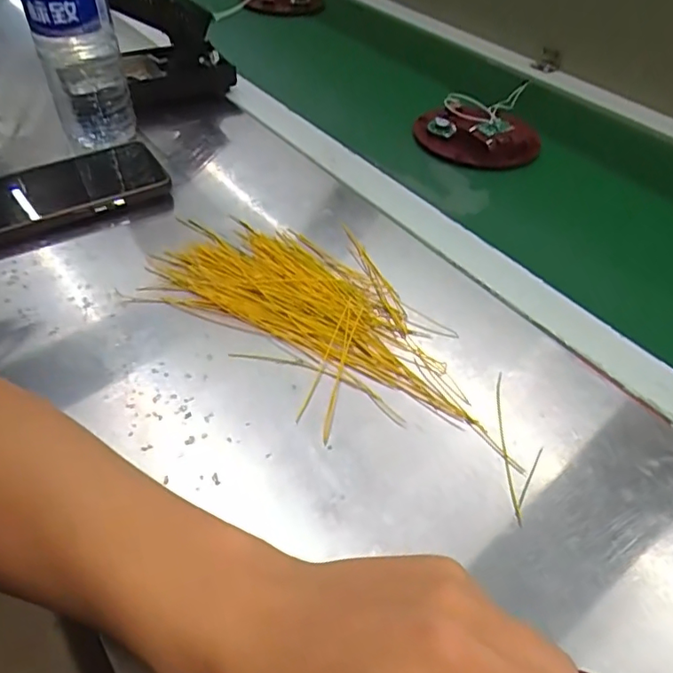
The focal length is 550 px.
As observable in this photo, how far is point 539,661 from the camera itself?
0.563ft

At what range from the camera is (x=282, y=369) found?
32.7 cm

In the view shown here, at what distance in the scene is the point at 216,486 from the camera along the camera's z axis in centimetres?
27.6

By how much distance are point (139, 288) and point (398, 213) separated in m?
0.211

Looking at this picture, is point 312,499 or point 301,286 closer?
point 312,499

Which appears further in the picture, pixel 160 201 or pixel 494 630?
pixel 160 201

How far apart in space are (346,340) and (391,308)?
0.044 metres

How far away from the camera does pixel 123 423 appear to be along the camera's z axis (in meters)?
0.301

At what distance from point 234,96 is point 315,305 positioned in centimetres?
33.7

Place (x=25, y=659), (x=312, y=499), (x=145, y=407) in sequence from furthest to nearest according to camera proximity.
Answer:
(x=25, y=659) > (x=145, y=407) > (x=312, y=499)

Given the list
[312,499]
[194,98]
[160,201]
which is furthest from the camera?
[194,98]

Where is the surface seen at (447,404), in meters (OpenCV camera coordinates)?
(0.063, 0.039, 0.314)

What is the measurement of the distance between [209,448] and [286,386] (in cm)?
5.6

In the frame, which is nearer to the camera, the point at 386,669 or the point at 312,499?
the point at 386,669

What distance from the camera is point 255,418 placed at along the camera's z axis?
303 mm

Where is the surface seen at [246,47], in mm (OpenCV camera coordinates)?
(-126, -403, 772)

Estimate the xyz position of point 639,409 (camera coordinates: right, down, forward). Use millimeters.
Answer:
(174, 42, 318)

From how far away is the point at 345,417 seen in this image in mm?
306

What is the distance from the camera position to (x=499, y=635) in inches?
6.69

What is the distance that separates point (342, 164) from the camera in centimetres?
48.7

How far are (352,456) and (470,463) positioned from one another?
0.062m

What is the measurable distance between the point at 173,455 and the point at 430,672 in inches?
6.99

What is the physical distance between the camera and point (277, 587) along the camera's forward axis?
19.8 cm
